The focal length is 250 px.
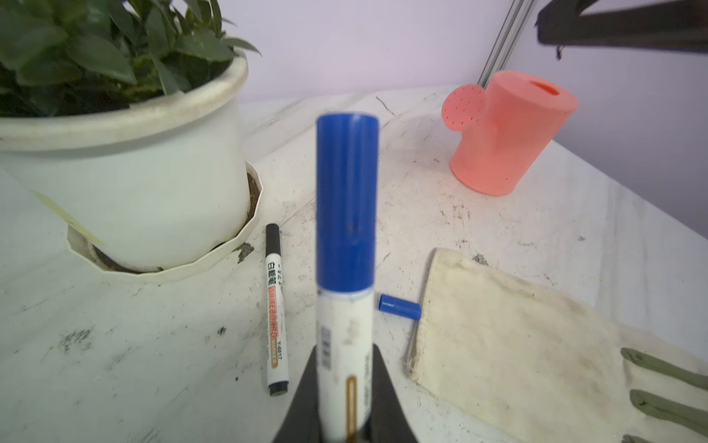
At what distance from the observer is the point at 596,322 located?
227 millimetres

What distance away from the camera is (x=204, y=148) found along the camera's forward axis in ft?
0.53

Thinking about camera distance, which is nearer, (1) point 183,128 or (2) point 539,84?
(1) point 183,128

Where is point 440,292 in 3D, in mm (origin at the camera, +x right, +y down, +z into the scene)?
(87, 65, 233)

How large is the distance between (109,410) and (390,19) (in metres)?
0.56

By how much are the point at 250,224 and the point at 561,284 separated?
32.7 cm

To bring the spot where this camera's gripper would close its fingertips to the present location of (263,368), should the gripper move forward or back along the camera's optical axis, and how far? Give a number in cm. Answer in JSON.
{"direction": "forward", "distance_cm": 8.8}

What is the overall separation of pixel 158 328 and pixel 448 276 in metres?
0.25

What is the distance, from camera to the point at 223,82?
5.75 inches

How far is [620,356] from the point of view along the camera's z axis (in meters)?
0.21

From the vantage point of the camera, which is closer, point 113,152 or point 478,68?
point 113,152

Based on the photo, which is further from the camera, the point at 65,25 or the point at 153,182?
the point at 153,182

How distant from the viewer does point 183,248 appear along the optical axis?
200 millimetres

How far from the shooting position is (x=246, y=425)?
161 millimetres

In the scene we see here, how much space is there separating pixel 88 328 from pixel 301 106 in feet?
1.24

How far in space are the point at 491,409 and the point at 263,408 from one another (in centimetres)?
16.4

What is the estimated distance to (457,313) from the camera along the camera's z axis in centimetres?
22.3

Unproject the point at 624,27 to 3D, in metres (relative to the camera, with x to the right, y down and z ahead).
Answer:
(0.112, -0.072, 0.101)

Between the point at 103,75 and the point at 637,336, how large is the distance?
41.5 centimetres

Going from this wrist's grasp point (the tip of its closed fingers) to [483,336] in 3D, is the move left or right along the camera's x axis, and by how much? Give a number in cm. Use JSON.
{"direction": "right", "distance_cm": 11.7}

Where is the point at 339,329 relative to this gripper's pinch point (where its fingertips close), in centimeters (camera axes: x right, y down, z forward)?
(-0.1, -2.9, -4.1)

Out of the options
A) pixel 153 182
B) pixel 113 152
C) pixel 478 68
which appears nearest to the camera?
pixel 113 152

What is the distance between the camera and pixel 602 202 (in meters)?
0.36

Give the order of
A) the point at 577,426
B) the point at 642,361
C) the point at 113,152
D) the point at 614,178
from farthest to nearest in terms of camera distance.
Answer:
the point at 614,178 → the point at 642,361 → the point at 577,426 → the point at 113,152

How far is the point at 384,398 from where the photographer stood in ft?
0.19

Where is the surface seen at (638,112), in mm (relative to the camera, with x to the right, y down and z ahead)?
(483, -164, 411)

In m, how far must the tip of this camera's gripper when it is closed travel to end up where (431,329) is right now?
0.14
